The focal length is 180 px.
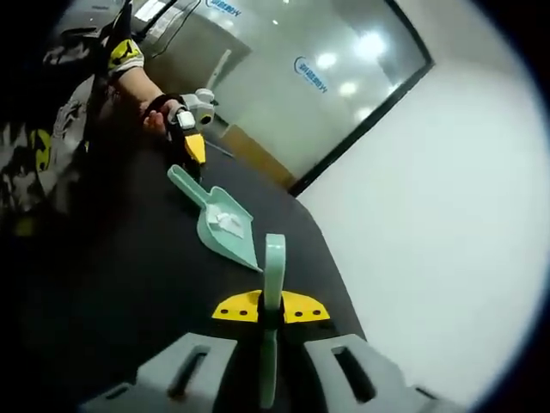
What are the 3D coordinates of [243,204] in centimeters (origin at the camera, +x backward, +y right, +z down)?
(-42.5, -7.1, -0.6)

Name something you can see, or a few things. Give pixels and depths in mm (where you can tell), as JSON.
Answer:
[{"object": "green broom handle", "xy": [274, 267], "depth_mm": 83}, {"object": "dark tabletop", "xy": [129, 284], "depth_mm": 118}, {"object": "mint-green dustpan", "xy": [225, 228], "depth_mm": 294}, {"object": "glass wall", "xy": [284, 77]}]

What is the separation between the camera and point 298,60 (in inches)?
28.22

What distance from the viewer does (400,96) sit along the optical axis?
2.655 feet

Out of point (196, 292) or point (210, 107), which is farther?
point (210, 107)

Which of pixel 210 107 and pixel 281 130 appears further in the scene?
pixel 281 130

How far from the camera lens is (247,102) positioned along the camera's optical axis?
84.4 cm

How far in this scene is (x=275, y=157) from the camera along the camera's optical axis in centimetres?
104.3

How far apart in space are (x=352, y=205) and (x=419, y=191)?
0.311 meters

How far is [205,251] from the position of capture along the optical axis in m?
0.233

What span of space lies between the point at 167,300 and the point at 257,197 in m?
0.408

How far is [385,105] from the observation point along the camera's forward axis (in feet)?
2.823

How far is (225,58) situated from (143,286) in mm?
1002

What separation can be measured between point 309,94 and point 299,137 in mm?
261

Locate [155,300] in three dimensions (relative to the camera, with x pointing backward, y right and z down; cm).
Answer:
(-13.0, -11.3, 9.0)

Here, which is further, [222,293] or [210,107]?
[210,107]

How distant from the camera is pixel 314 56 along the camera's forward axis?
0.703 m

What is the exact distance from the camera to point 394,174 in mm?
647
